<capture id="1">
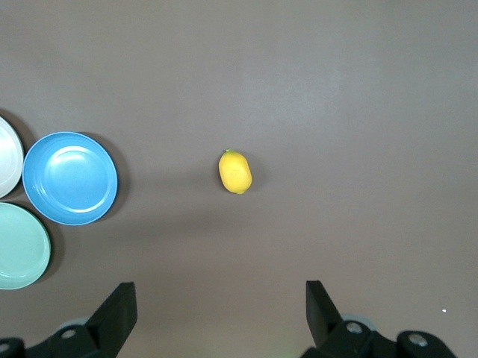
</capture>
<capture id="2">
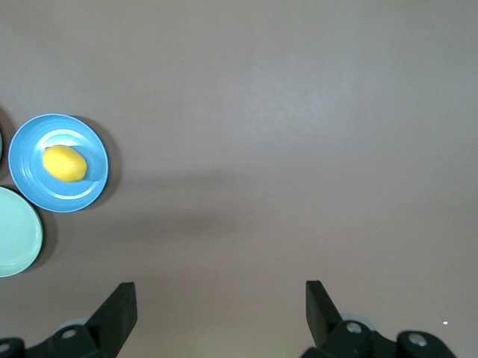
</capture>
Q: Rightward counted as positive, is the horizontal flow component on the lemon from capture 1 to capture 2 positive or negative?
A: negative
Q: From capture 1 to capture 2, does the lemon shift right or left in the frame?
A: left
